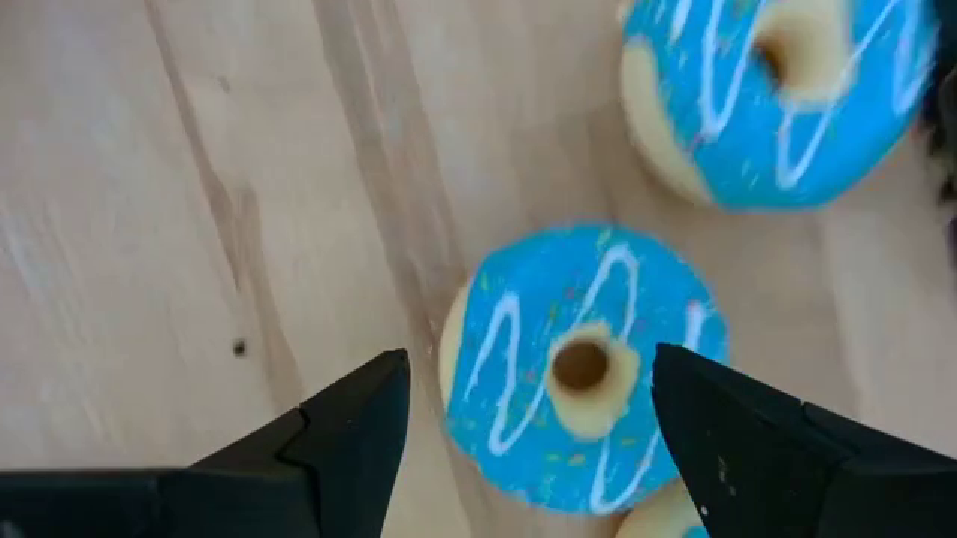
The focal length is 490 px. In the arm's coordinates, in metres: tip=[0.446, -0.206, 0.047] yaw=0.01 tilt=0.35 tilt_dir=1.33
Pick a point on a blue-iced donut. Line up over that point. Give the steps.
Blue-iced donut: pixel (579, 375)
Where the gripper would land: (515, 346)
Error right in the image ≈ 0.020 m
Error up in the image ≈ -0.010 m
Image right, in the arm's axes = (cos(yaw), sin(yaw)) = (cos(0.01), sin(0.01)) = (1.000, 0.010)
Image up, in the arm's axes = (-sin(yaw), cos(yaw)) = (-0.010, 1.000)
Move = error right · image right + error up · image up = 0.020 · (1.000, 0.010) + (-0.010) · (-0.010, 1.000) = (0.020, -0.010) m
Target = tip + move = (0.446, -0.206) + (0.020, -0.010) = (0.466, -0.216) m
Distance to move = √(0.020² + (-0.010)²) = 0.022 m
Lined up before the move (within 0.02 m)? 0.022 ≥ 0.02, so no
